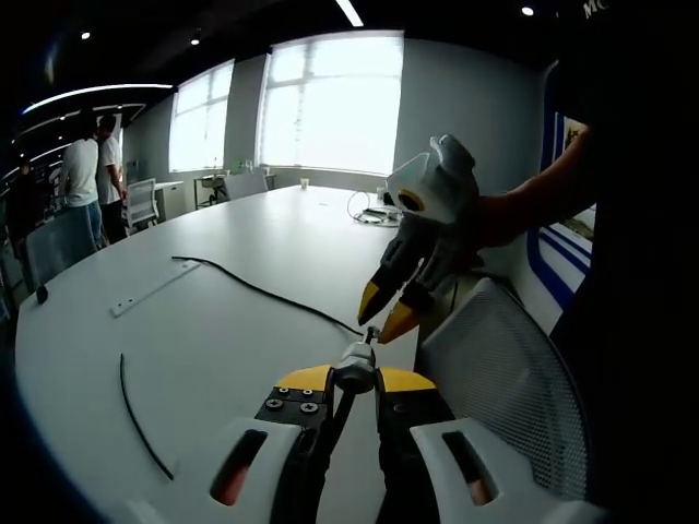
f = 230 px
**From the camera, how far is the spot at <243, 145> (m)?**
2.610 m

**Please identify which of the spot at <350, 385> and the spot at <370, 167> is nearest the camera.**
the spot at <350, 385>

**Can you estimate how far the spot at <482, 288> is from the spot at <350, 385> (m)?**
0.260 m

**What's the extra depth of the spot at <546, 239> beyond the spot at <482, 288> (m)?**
1.135 m

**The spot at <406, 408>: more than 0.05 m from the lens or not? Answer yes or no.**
yes

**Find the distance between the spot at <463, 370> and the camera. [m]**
0.253 m

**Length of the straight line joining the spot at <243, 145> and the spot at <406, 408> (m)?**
3.402 m

